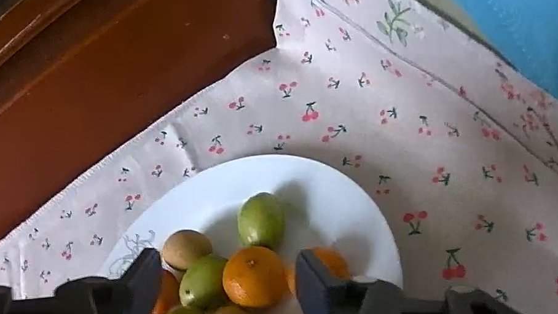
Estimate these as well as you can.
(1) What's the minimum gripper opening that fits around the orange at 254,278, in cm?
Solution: 3
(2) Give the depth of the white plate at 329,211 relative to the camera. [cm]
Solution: 26
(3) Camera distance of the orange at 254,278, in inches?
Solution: 9
